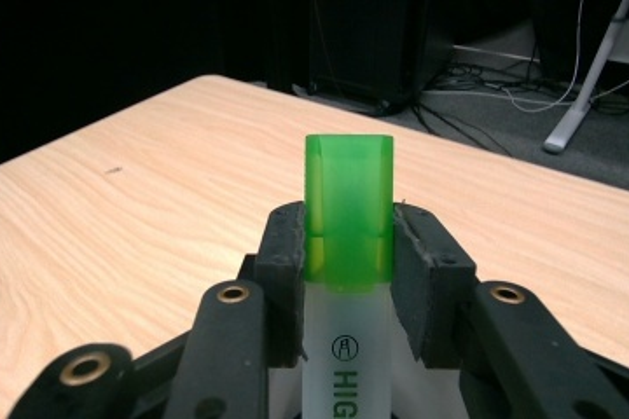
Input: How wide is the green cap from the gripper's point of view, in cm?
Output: ~2.1 cm
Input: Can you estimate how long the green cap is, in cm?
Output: ~3.7 cm
